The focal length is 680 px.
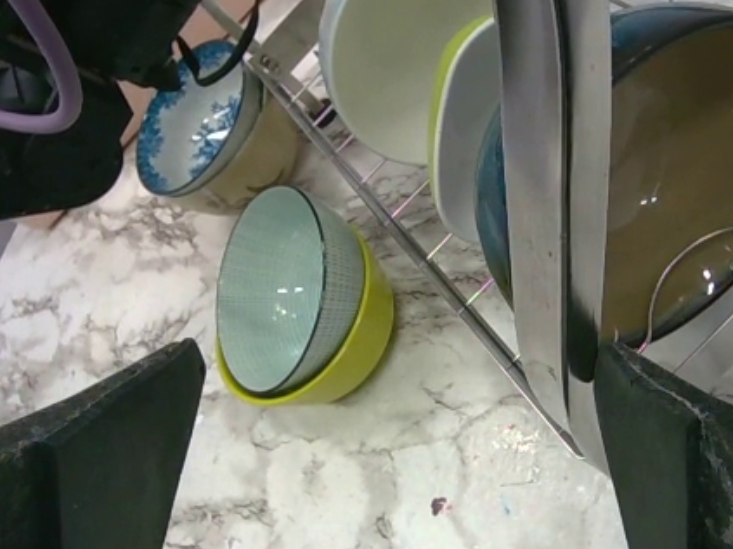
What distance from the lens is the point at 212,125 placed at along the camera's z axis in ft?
1.703

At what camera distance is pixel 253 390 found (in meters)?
0.362

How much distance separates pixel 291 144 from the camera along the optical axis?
0.507 metres

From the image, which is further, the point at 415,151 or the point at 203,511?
the point at 203,511

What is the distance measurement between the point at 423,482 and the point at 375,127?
7.03 inches

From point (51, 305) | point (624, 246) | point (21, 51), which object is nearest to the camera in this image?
point (624, 246)

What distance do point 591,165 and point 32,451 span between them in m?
0.092

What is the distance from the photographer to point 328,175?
49.7 cm

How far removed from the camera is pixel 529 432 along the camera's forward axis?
317 millimetres

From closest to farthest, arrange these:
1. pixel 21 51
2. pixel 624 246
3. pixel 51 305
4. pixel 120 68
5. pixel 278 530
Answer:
1. pixel 624 246
2. pixel 21 51
3. pixel 120 68
4. pixel 278 530
5. pixel 51 305

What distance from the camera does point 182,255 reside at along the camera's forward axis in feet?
1.873

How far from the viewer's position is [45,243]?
748 mm

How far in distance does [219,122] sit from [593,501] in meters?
0.378

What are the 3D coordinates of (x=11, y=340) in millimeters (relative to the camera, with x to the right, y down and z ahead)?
(-350, 65, 696)

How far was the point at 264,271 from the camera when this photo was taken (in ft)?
1.348

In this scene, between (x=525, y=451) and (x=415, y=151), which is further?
(x=415, y=151)

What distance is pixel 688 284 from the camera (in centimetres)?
25.0

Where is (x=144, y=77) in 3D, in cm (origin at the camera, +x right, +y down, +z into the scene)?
(-11.2, -10.0, 35.2)

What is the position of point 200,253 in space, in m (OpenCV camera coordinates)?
(-0.132, -0.017, 0.556)

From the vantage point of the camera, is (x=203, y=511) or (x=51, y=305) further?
(x=51, y=305)

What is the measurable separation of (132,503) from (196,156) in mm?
409

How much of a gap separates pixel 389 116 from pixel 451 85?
0.274 ft

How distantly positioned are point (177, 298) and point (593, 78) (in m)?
0.485
